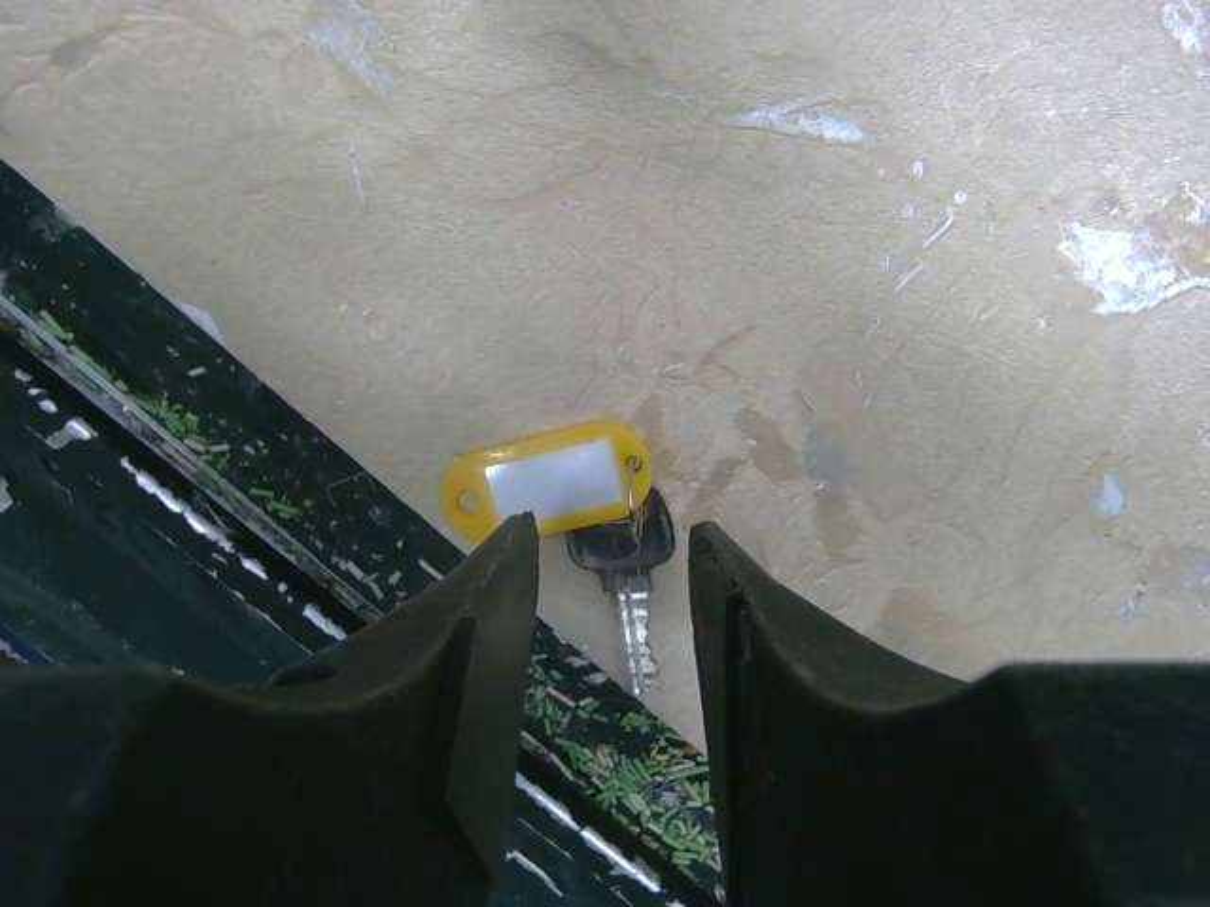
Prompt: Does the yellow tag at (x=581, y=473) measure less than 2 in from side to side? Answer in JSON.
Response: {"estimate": true}

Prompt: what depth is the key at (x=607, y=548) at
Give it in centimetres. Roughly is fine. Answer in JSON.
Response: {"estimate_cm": 17}

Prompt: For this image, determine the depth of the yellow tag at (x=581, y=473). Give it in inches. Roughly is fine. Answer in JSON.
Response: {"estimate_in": 7}

